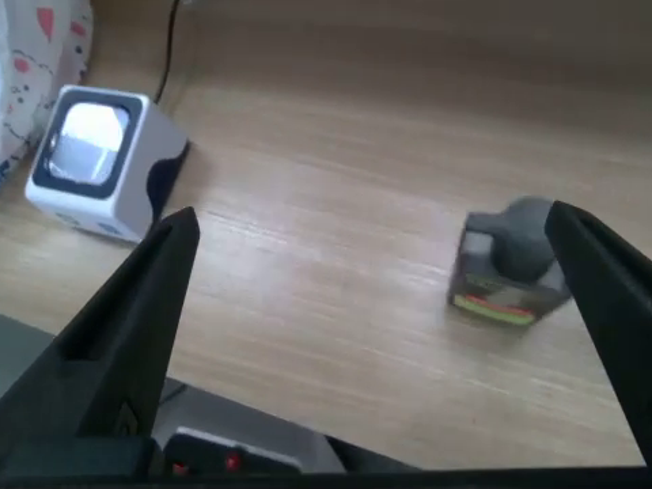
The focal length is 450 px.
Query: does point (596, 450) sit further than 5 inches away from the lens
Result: yes
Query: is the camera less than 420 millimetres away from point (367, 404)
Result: yes
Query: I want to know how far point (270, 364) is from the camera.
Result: 33.4 centimetres
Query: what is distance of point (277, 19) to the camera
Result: 46.5 centimetres
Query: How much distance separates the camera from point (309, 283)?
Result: 35.1 centimetres
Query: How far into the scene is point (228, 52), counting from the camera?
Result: 45.5 centimetres
